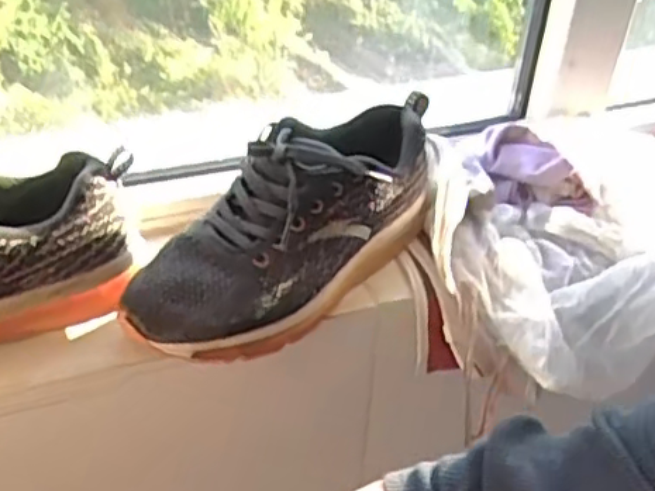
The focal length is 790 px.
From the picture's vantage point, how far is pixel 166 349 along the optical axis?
458 millimetres

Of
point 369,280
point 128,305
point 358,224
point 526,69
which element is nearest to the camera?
point 128,305

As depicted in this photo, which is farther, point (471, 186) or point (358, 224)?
point (471, 186)

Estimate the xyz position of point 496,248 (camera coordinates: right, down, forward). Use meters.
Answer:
(0.117, 0.002, 0.555)

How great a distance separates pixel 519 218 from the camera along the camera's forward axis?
580 mm

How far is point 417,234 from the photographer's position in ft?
1.909

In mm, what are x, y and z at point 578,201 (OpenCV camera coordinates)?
(192, -34, 618)

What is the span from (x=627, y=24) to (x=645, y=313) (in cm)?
28.0

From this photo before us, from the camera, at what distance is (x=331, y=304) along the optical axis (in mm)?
521

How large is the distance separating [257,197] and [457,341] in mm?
171

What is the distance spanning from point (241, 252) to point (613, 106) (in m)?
0.407

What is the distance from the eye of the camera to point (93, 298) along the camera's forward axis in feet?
1.607

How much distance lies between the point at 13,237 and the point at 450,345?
29.5 cm

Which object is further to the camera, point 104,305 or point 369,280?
point 369,280

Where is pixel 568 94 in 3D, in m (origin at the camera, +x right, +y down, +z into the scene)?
(0.201, -0.126, 0.670)

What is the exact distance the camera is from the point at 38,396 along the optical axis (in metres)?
0.471

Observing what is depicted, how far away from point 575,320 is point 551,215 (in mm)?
85

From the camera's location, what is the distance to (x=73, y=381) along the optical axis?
47.3 centimetres

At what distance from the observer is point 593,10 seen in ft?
2.096

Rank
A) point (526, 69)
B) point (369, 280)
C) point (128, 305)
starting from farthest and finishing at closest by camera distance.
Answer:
point (526, 69) → point (369, 280) → point (128, 305)

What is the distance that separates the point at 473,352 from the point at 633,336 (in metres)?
0.105

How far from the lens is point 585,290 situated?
1.783ft

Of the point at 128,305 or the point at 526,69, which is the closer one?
the point at 128,305
